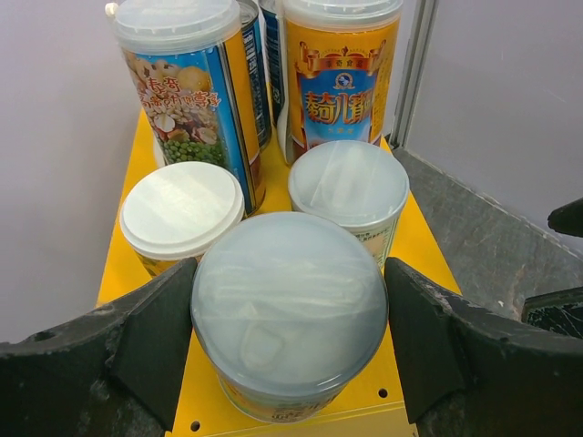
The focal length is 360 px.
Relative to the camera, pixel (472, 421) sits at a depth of 7.4 centimeters.
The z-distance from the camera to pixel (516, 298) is 59.0 centimeters.
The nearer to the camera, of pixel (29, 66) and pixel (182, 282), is pixel (182, 282).
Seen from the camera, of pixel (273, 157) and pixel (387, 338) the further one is pixel (273, 157).
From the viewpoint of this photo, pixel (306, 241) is 14.3 centimeters away.
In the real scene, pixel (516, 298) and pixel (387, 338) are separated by 49.7 centimeters, point to point.
